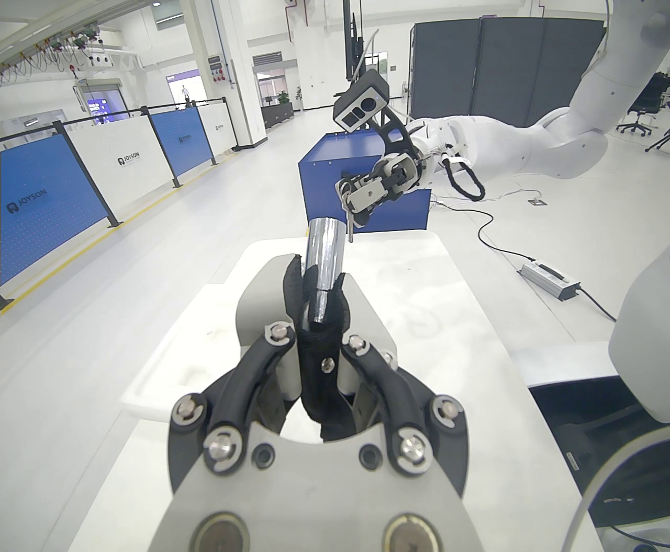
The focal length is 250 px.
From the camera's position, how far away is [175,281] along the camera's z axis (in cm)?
185.3

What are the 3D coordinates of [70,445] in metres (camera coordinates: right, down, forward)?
(-1.040, 0.686, 0.940)

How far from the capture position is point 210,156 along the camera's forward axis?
4989 millimetres

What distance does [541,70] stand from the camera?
2813 mm

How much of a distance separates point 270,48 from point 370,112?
835.1 cm

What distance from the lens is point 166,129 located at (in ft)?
12.64

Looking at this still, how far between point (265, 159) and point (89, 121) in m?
2.83

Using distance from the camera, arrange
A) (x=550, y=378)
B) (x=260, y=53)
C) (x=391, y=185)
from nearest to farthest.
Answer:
1. (x=391, y=185)
2. (x=550, y=378)
3. (x=260, y=53)

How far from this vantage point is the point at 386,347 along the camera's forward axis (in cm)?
9.3

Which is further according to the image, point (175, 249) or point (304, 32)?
point (304, 32)

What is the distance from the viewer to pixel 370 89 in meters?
0.27

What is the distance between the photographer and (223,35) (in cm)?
454.1

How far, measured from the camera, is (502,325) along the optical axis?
1.18 m

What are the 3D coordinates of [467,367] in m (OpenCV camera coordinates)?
(0.233, 0.138, 0.390)

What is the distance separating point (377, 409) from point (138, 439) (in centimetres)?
45.1

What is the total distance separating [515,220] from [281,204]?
224.0cm

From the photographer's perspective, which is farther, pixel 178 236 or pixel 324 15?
pixel 324 15

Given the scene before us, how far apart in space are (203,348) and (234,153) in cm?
669.7

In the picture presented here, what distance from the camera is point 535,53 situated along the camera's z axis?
2.71 meters

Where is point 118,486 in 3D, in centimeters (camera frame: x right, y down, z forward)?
(-27.2, 27.6, 30.6)

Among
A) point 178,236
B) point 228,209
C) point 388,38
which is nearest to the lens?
point 178,236

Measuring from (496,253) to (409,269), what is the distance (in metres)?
1.43

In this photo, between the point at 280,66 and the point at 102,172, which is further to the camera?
the point at 280,66
